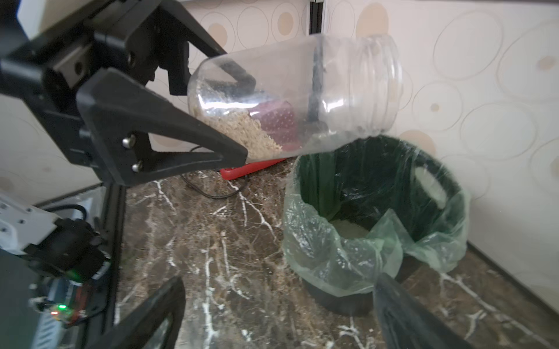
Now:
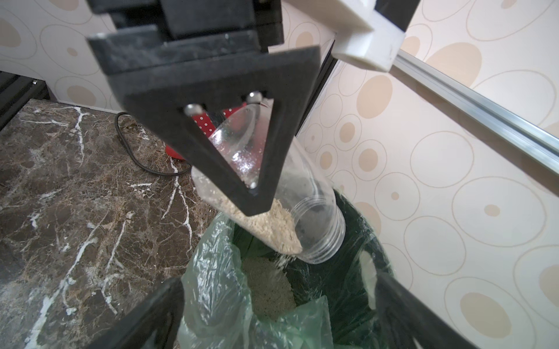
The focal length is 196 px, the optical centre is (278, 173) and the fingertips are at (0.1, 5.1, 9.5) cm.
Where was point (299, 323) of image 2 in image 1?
[377, 233]
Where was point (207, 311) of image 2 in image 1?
[309, 250]
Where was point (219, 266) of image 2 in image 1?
[304, 220]
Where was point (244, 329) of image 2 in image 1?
[338, 247]
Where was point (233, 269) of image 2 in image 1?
[313, 216]
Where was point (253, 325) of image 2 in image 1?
[343, 243]
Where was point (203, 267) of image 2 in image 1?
[294, 227]
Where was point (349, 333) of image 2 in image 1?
[428, 233]
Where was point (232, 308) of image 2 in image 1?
[324, 239]
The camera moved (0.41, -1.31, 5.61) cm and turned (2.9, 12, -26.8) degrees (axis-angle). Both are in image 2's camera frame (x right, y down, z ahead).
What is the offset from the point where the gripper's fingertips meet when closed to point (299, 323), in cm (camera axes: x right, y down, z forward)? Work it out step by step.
In image 1: (377, 233)
Lens distortion: small, but non-square pixels can throw off triangulation
Depth by eye ≈ 15.2 cm
Right of the camera ≈ 1.6 cm
Down from the camera ≈ 10.9 cm
From the fingertips = (right, down, depth) - fingertips = (1.6, 10.9, 15.2) - (0.1, 5.1, 9.5) = (1.5, 5.8, 5.7) cm
Would closing now pinch that exact spot? no
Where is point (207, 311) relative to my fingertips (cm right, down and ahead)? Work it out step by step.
In image 1: (309, 250)
Lens distortion: small
With the camera's turn undone = (309, 250) rotated by (-2.9, -12, 26.8) degrees = (228, 258)
Disparity in y = 258 - 311 = -53 px
Pixels from centre = 258 - 173 = 85 px
Depth = (focal length × move down - pixels from centre × move ahead) / disparity = (196 × (-1.31) - 85 × 5.61) / (-53) = (-256.76 - 476.85) / (-53) = -733.61 / (-53) = 13.8 cm
Right of the camera ≈ -5.0 cm
Down from the camera ≈ 9.1 cm
From the fingertips = (right, down, depth) - fingertips = (-5.0, 9.1, 13.8) - (0.1, 5.1, 9.5) = (-5.1, 4.0, 4.3) cm
Would closing now pinch that exact spot? no
